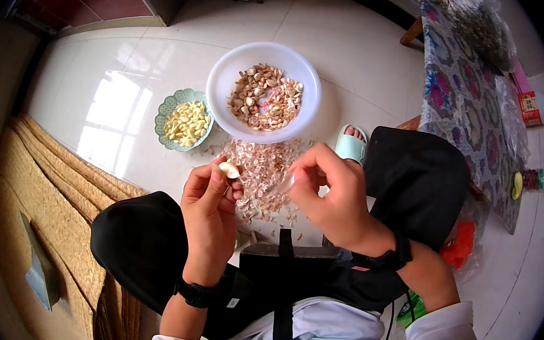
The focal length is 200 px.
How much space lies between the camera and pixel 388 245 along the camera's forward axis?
175 millimetres

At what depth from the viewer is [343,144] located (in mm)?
609

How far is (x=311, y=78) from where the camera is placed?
0.571 m

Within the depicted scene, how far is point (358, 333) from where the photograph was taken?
22.5 cm

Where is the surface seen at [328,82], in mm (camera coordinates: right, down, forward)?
(201, -310, 652)

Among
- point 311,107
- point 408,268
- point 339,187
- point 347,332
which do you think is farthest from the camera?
point 311,107

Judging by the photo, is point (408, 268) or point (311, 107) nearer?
point (408, 268)

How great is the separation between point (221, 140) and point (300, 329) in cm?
56.3

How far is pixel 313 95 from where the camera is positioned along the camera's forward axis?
581 mm

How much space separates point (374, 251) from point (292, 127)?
0.467 metres

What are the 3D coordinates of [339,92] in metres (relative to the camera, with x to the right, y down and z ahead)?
(0.240, -0.277, 0.651)

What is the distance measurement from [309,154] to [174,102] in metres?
0.611

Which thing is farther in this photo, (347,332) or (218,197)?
(347,332)

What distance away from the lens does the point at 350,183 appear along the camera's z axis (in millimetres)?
154

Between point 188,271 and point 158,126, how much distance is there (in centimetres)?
55.2

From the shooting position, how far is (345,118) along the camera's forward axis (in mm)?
650

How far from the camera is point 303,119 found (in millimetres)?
581

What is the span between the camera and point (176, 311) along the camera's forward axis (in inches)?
7.66

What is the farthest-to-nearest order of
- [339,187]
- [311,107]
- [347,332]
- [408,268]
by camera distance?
[311,107], [347,332], [408,268], [339,187]

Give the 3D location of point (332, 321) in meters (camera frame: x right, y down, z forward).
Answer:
(0.099, 0.237, 0.243)

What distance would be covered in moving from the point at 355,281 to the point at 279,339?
157 mm

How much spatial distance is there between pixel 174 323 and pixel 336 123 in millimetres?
680
